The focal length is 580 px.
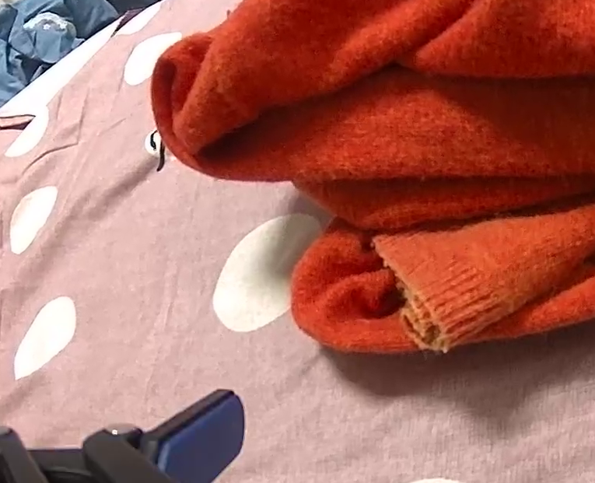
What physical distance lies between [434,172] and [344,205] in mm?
58

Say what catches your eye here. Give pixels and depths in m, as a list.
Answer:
- bedspread (107, 317): 0.390 m
- ribbed cuff (459, 302): 0.198 m
- orange sweater (576, 90): 0.183 m

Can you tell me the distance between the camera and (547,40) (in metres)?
0.165

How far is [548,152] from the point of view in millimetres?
195

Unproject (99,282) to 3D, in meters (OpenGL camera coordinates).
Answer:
(-0.151, -0.029, -0.422)

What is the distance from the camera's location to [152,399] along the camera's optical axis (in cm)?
32.0

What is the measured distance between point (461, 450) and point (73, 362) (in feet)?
0.929

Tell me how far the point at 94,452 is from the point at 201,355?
23.3cm

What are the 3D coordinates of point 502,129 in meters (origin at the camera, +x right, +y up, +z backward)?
(0.075, 0.043, -0.204)

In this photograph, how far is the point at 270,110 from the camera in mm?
269

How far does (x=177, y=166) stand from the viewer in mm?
447

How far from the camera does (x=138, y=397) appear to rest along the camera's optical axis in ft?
1.076

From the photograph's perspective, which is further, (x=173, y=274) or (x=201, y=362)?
(x=173, y=274)

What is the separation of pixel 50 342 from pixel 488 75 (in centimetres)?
36.4

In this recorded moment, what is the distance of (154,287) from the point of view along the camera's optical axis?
378 mm

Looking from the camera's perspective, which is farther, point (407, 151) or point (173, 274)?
point (173, 274)

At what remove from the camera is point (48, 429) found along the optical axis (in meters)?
0.359

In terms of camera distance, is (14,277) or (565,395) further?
(14,277)
